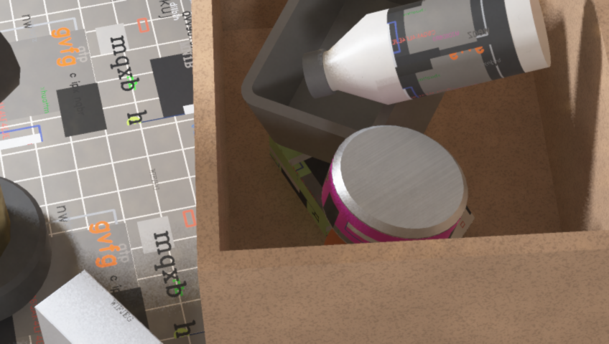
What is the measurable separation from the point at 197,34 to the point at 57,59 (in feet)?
1.006

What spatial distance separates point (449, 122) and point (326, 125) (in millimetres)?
187

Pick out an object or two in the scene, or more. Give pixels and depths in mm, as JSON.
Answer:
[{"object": "bottle", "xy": [431, 49], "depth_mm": 1029}]

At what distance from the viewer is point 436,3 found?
3.411 ft

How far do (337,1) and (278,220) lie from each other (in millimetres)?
162

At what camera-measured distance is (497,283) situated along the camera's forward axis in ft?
3.100

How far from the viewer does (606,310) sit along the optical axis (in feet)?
3.199

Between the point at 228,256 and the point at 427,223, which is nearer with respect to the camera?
the point at 228,256

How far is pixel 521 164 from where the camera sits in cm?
122.9

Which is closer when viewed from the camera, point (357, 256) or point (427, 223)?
point (357, 256)

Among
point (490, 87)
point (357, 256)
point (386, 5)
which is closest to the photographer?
point (357, 256)

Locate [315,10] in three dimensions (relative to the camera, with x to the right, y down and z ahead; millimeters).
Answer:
(8, -112, 1166)

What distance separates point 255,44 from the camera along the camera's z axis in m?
1.303

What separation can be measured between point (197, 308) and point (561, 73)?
0.982ft

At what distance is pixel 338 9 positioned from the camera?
3.920 ft

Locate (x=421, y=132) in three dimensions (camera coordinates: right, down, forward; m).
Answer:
(0.079, -0.027, 1.134)

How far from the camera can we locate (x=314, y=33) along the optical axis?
3.854 feet

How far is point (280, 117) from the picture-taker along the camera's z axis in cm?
111.1
